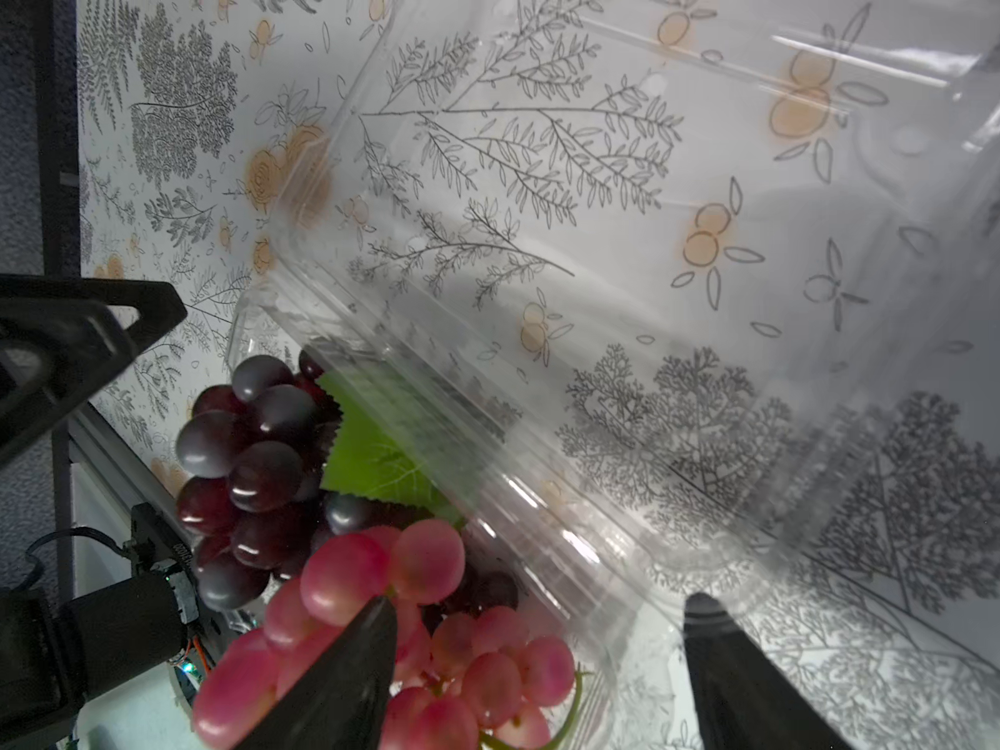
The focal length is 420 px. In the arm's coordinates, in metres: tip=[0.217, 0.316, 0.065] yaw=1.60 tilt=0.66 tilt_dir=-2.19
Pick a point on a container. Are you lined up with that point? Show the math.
Container: pixel (635, 230)
Going straight down, the gripper lands at: (619, 529)
Error right in the picture ≈ 0.004 m
Error up in the picture ≈ 0.090 m
Picture right, in the arm's axes = (cos(yaw), sin(yaw)) = (cos(1.60), sin(1.60)) = (-0.029, 1.000)
Picture up, in the arm's axes = (-sin(yaw), cos(yaw)) = (-1.000, -0.029)
Move = error right × picture right + error up × picture up = 0.004 × (-0.029, 1.000) + 0.090 × (-1.000, -0.029) = (-0.090, 0.001) m
New position = tip + move = (0.217, 0.316) + (-0.090, 0.001) = (0.127, 0.317) m
Distance to move = √((-0.090)² + 0.001²) = 0.090 m
Lined up (within 0.02 m)? 0.090 ≥ 0.02, so no
